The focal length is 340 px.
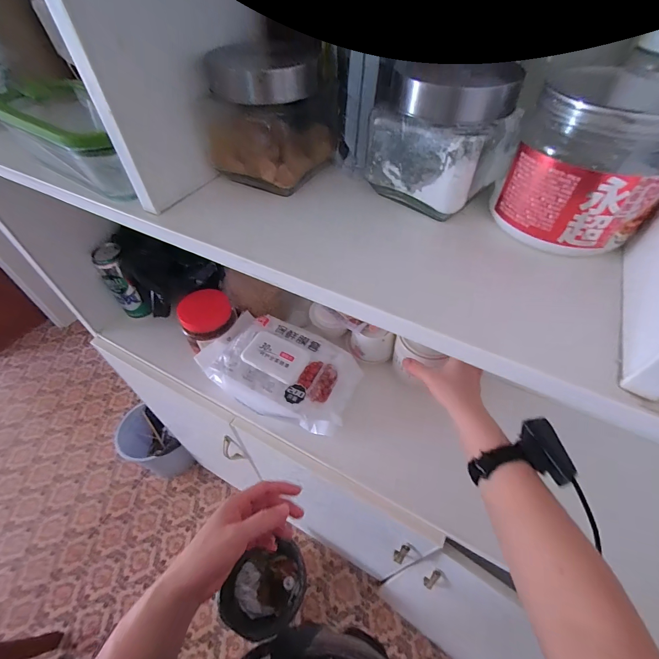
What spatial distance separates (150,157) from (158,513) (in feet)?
4.738

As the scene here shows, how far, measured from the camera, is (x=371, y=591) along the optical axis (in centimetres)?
113.6

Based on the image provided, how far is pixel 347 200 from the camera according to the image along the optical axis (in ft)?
1.153

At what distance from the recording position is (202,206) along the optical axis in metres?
0.336

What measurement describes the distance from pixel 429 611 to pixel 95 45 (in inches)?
58.61

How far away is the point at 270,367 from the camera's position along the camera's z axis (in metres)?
0.581

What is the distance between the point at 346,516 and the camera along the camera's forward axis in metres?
1.056

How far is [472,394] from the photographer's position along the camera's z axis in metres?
0.441

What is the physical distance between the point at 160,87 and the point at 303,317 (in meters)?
0.497

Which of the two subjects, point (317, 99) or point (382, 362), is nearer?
point (317, 99)

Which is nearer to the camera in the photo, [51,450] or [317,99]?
[317,99]

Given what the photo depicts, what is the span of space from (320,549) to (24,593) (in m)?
1.043

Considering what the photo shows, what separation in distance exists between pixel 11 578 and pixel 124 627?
1.440 m

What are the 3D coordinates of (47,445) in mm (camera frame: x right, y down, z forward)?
(-1241, 511, 1484)

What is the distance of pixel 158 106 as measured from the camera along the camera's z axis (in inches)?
10.85

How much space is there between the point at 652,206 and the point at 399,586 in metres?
1.344

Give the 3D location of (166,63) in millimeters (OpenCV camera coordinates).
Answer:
(-129, -211, 267)

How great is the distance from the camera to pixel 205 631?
1.090 m

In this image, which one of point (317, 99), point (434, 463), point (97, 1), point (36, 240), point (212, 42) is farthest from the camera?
point (434, 463)

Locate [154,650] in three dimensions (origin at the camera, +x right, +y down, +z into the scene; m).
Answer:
(-0.154, 0.283, 0.298)

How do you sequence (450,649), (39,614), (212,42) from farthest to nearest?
1. (39,614)
2. (450,649)
3. (212,42)

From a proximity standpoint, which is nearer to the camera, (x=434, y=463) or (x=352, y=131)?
(x=352, y=131)

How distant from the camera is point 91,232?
24.14 inches
